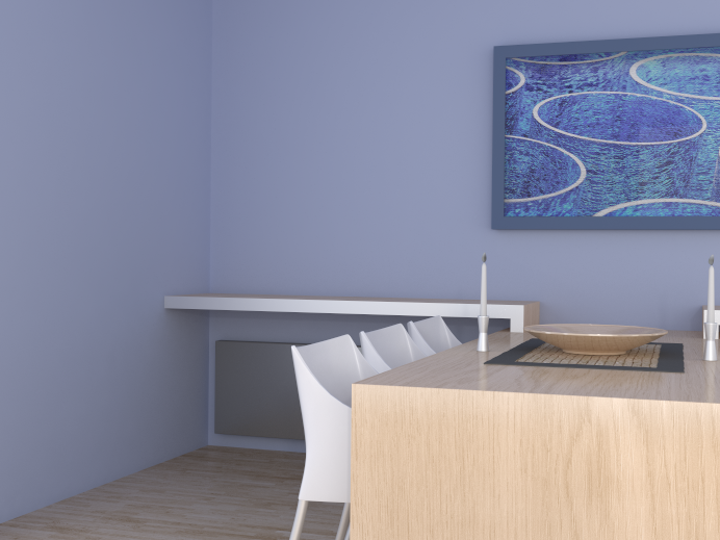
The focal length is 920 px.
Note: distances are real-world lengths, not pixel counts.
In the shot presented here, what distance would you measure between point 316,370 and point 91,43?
210 cm

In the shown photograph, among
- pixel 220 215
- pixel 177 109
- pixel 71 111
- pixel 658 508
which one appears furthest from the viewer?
pixel 220 215

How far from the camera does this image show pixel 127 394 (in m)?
4.42

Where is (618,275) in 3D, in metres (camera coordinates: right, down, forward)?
(1.24, 0.03, 4.39)

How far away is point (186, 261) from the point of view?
4.90m

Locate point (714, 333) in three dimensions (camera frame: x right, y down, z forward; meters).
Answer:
(1.16, 0.21, 2.96)

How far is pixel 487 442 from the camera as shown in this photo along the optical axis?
2.24 m

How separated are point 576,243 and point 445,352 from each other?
1.54 m

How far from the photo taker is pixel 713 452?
2065 mm

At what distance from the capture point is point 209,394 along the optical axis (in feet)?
16.9

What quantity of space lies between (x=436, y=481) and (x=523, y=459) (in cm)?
23

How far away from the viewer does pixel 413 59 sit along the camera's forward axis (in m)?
4.73

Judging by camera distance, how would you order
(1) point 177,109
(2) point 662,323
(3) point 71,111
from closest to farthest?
(3) point 71,111
(2) point 662,323
(1) point 177,109

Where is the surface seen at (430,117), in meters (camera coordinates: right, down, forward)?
(0.36, -0.78, 4.70)

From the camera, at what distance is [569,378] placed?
2.49 meters

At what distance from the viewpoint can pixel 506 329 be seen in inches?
168

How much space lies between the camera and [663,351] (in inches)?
127

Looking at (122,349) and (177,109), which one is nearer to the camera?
(122,349)

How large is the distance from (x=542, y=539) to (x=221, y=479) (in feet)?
8.01

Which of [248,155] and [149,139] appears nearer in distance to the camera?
[149,139]

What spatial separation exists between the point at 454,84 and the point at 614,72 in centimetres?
80

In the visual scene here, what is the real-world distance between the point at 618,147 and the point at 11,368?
2833mm
